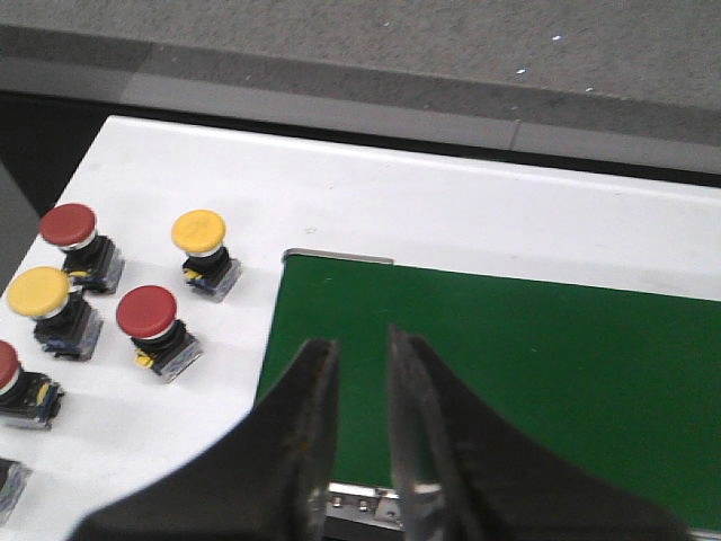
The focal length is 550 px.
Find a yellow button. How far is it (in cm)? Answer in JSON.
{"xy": [38, 292], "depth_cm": 36.2}
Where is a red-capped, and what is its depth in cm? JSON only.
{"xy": [8, 355], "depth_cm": 33.6}
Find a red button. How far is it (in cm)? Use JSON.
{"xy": [147, 310], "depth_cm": 35.8}
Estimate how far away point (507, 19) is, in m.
0.535
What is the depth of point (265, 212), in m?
0.505
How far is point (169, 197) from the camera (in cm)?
51.2
